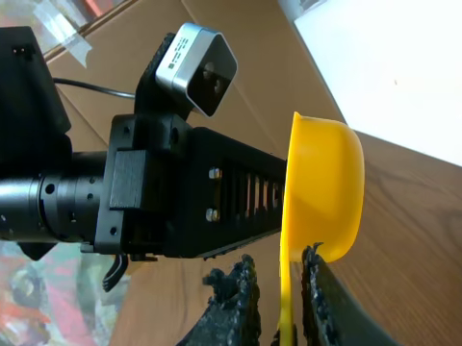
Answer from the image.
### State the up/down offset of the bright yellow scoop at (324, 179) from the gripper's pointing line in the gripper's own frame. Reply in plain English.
Jog 1.7 cm up.

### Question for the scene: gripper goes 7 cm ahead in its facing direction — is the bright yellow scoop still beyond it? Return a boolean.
false

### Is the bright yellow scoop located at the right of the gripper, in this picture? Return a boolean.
true

